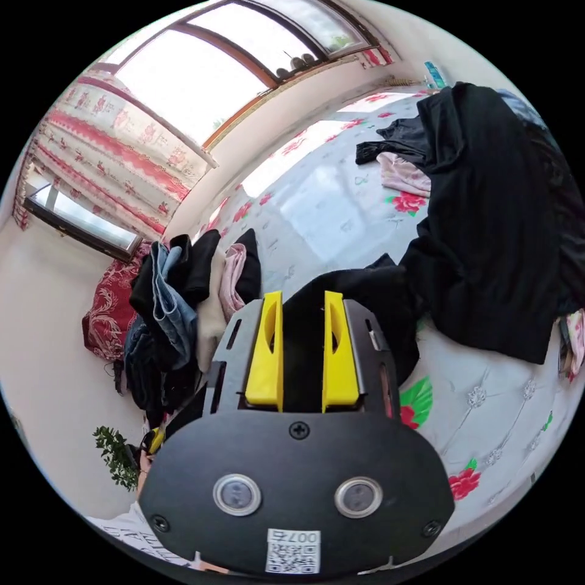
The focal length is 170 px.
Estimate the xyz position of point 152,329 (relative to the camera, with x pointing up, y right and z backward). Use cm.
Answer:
(-7.9, -35.9, -34.4)

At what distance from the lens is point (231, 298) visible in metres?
0.379

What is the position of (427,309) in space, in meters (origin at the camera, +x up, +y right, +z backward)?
(-0.016, 0.201, -0.213)

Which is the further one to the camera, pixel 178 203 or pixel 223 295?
pixel 178 203

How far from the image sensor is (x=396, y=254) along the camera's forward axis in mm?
283

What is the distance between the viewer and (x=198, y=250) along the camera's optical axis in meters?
0.392

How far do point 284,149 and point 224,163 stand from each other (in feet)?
1.602

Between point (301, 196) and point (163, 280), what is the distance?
0.496 metres

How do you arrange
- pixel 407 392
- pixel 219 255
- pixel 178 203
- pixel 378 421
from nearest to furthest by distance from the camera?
pixel 378 421 < pixel 407 392 < pixel 219 255 < pixel 178 203

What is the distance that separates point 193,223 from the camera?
127.3 cm

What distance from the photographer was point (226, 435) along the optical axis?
42 mm

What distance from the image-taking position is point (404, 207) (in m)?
0.297

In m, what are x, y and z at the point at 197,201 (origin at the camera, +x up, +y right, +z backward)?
(0.798, -0.796, -1.145)

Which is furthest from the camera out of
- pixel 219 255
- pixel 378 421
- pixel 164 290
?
pixel 219 255

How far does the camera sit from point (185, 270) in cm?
34.8

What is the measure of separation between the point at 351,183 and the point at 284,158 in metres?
0.629

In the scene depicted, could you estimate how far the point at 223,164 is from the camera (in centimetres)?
100.5

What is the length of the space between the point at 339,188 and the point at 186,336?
568mm

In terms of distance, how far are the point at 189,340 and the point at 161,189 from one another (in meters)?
1.301

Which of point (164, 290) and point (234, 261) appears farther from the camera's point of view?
point (234, 261)

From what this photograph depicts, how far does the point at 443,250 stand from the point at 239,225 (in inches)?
30.97

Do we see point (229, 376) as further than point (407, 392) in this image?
No

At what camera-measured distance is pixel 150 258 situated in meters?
0.327
